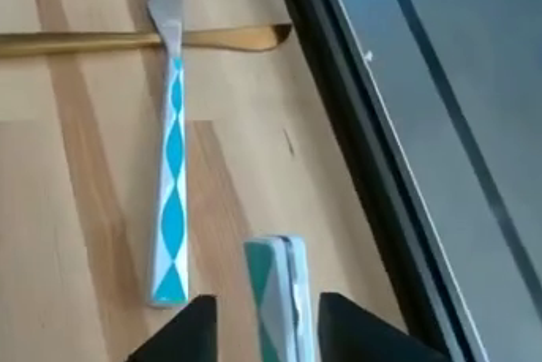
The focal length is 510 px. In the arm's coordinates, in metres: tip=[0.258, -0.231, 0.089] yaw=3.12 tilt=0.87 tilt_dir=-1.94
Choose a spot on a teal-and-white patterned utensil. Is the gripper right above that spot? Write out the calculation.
Teal-and-white patterned utensil: pixel (278, 337)
Where the gripper would land: (273, 315)
Error right in the picture: about 0.000 m
Error up in the picture: about -0.005 m
Picture right, in the arm's axes = (cos(yaw), sin(yaw)) = (cos(3.12), sin(3.12)) = (-1.000, 0.022)
Picture up, in the arm's axes = (-sin(yaw), cos(yaw)) = (-0.022, -1.000)
Move = error right * picture right + error up * picture up = 0.000 * (-1.000, 0.022) + (-0.005) * (-0.022, -1.000) = (0.000, 0.005) m
New position = tip + move = (0.258, -0.231) + (0.000, 0.005) = (0.258, -0.226) m
Distance to move = sqrt(0.000^2 + 0.005^2) = 0.005 m
Lined up (within 0.02 m)? 0.005 < 0.02, so yes
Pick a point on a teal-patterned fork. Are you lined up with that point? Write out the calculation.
Teal-patterned fork: pixel (168, 181)
Where the gripper would land: (273, 315)
Error right in the picture: about -0.001 m
Error up in the picture: about 0.082 m
Picture right, in the arm's axes = (cos(yaw), sin(yaw)) = (cos(3.12), sin(3.12)) = (-1.000, 0.022)
Picture up, in the arm's axes = (-sin(yaw), cos(yaw)) = (-0.022, -1.000)
Move = error right * picture right + error up * picture up = -0.001 * (-1.000, 0.022) + 0.082 * (-0.022, -1.000) = (-0.001, -0.082) m
New position = tip + move = (0.258, -0.231) + (-0.001, -0.082) = (0.257, -0.313) m
Distance to move = sqrt((-0.001)^2 + (-0.082)^2) = 0.082 m
Lined up (within 0.02 m)? 0.082 >= 0.02, so no
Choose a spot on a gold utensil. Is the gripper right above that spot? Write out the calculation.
Gold utensil: pixel (57, 43)
Where the gripper would land: (273, 315)
Error right in the picture: about -0.055 m
Error up in the picture: about 0.142 m
Picture right, in the arm's axes = (cos(yaw), sin(yaw)) = (cos(3.12), sin(3.12)) = (-1.000, 0.022)
Picture up, in the arm's axes = (-sin(yaw), cos(yaw)) = (-0.022, -1.000)
Move = error right * picture right + error up * picture up = -0.055 * (-1.000, 0.022) + 0.142 * (-0.022, -1.000) = (0.052, -0.143) m
New position = tip + move = (0.258, -0.231) + (0.052, -0.143) = (0.310, -0.374) m
Distance to move = sqrt(0.052^2 + (-0.143)^2) = 0.152 m
Lined up (within 0.02 m)? 0.152 >= 0.02, so no
